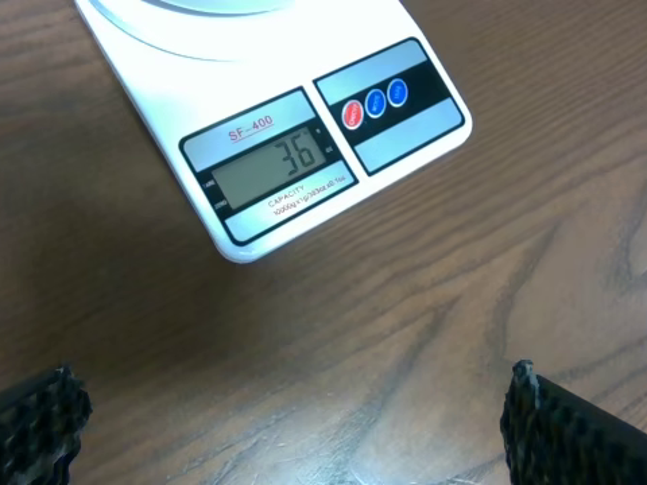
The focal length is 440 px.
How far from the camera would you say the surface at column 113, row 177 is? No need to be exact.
20 centimetres from the camera.
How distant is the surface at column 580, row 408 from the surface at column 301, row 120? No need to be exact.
About 17 centimetres.
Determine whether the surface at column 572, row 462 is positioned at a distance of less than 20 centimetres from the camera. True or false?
true
